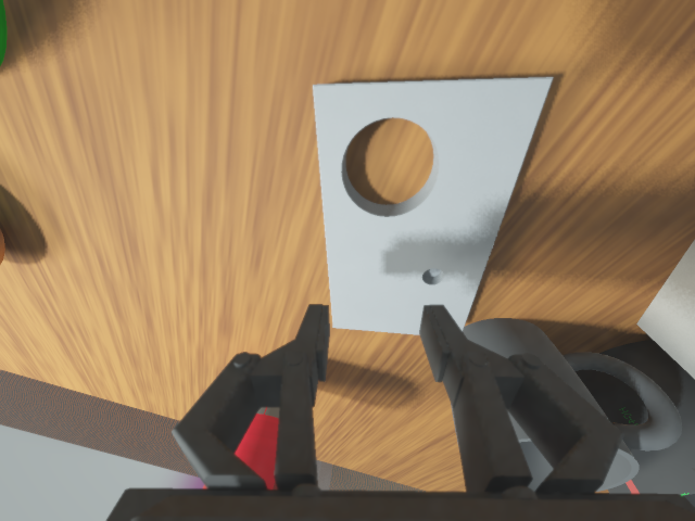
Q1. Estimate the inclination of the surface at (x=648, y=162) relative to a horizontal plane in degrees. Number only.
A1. 0

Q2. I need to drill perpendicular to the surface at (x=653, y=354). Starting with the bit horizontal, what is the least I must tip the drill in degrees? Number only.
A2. 15

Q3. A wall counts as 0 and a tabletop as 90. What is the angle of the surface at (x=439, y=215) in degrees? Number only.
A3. 90

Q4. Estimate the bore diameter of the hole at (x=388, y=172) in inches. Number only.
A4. 1.6

